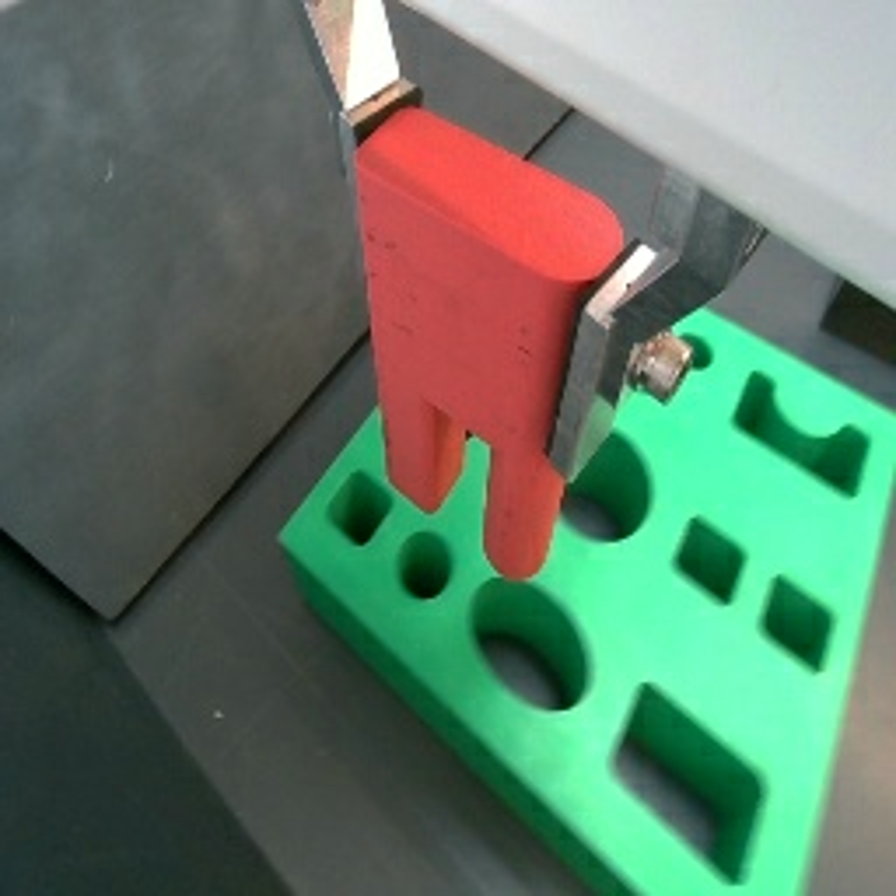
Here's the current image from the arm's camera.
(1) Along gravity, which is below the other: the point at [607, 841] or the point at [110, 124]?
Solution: The point at [607, 841]
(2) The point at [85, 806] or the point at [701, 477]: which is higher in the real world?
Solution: The point at [85, 806]
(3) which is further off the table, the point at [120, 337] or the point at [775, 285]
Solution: The point at [120, 337]
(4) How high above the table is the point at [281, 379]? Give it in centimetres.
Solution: Approximately 2.2 cm
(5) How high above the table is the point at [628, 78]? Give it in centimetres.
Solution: Approximately 24.1 cm
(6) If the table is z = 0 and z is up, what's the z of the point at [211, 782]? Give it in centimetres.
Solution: Approximately 0.0 cm
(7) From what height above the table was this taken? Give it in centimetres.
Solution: Approximately 27.6 cm
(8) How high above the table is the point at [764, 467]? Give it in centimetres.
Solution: Approximately 4.9 cm
